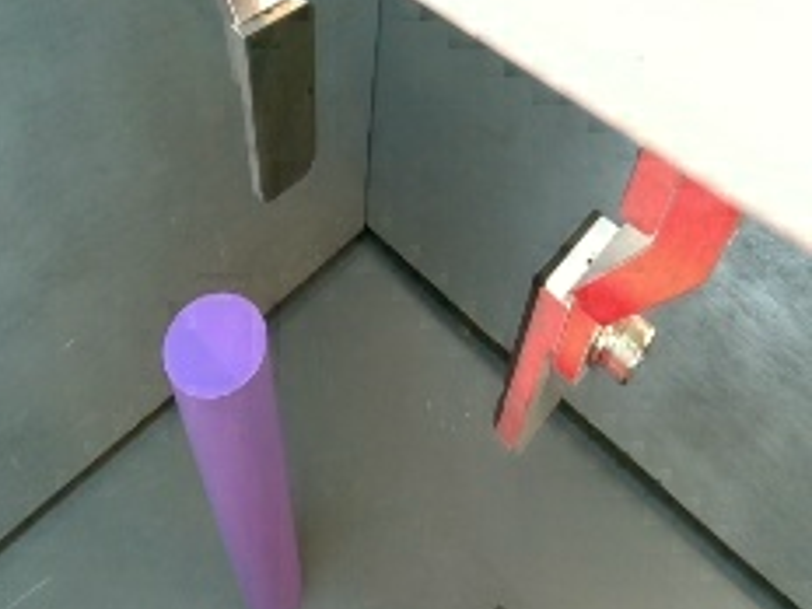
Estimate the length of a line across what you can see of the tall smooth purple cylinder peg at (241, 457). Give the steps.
Physical size: about 2.9 cm
Opposite edges: (198, 464), (281, 451)
Size in pixels = sqrt((281 - 198)^2 + (464 - 451)^2) = 84 px
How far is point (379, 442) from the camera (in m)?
0.332
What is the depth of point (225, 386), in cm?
16.3
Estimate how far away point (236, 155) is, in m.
0.353
